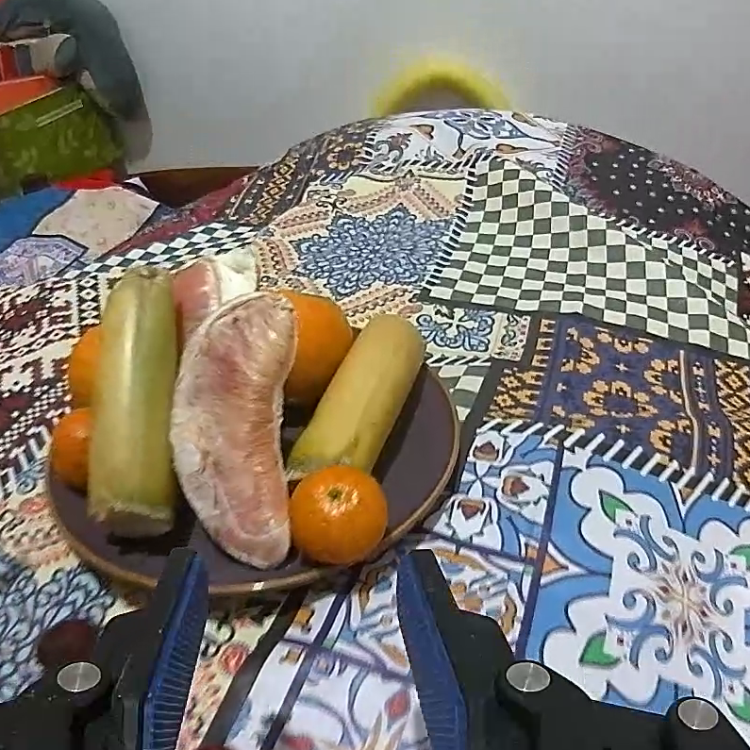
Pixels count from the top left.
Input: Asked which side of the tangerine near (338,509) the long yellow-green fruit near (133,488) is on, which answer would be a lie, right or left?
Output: right
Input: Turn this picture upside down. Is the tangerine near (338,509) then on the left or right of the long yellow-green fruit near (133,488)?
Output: left
